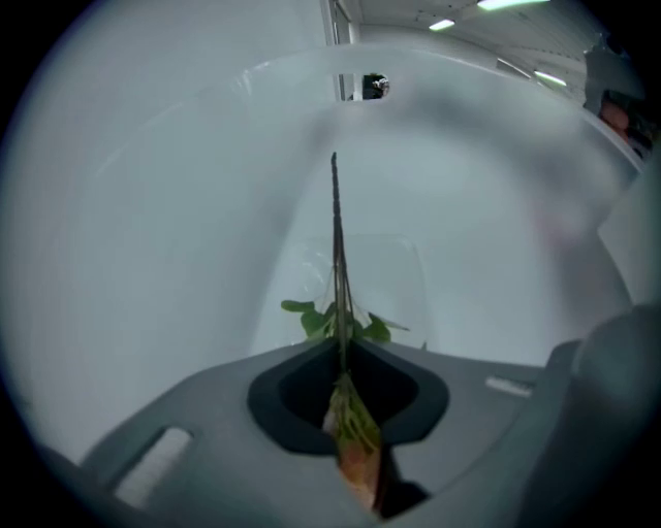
> Is the surface at [216, 227] out past 15 cm from the camera? True or false?
true
> From this vantage point, how far off is the surface at [394, 145]?
49.4 cm
> In this picture, how far from the camera is the surface at [212, 265]?
30.0 cm
> Is the separation between the surface at [413, 226] and the camera under 30 cm? True or false?
false
> Tell me the distance between the camera and the surface at [460, 272].
35.4 cm
